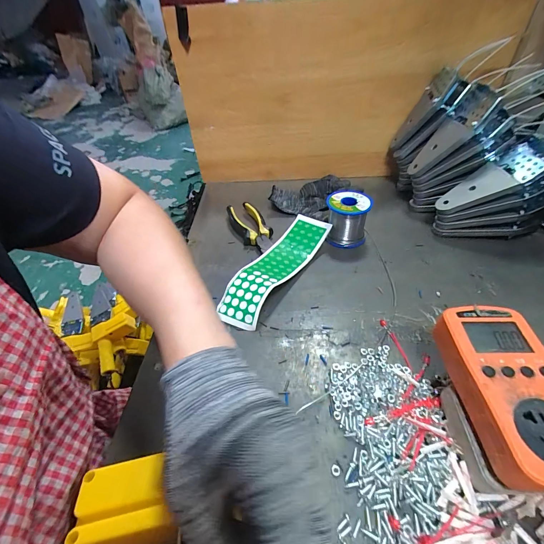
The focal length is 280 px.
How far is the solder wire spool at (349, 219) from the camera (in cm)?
44.7
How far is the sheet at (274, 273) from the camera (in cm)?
40.0
